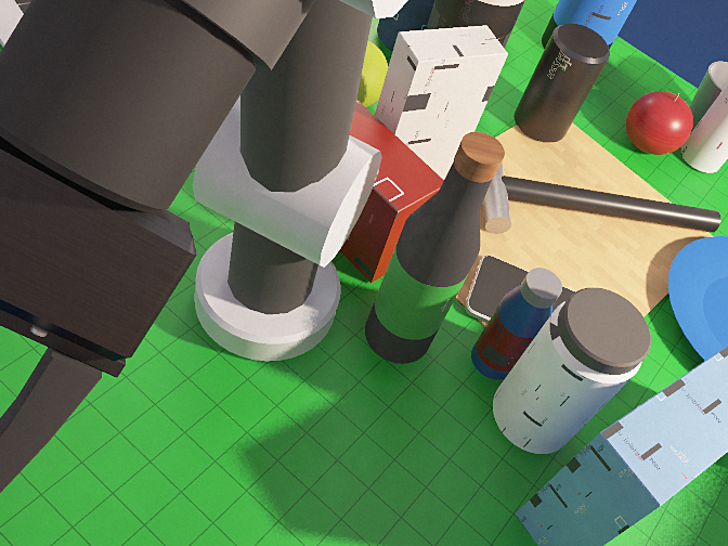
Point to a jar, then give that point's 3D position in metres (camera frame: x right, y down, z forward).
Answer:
(571,369), at (0.147, 0.069, 0.528)

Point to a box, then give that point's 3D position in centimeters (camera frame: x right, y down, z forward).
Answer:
(439, 89), at (6.5, -15.9, 65.1)

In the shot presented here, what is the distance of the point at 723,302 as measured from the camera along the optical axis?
772mm

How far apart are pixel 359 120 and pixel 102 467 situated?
13.83 inches

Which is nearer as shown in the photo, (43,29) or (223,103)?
(43,29)

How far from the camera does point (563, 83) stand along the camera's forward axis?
2.630ft

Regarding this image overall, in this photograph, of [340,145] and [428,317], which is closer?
[340,145]

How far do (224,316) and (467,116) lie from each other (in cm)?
28.9

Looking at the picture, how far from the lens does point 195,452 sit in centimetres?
57.0

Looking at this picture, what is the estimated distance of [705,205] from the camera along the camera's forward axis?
0.87 m

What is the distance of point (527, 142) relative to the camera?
0.86 metres

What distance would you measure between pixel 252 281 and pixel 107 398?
14.0 centimetres

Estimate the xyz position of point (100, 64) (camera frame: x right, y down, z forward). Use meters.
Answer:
(-0.070, -0.056, 0.205)

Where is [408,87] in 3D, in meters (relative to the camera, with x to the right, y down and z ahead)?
(0.038, -0.157, 0.636)

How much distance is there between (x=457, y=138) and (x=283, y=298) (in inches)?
9.64

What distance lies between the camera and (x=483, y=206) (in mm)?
769

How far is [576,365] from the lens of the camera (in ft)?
1.72

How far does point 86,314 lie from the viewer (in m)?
0.24
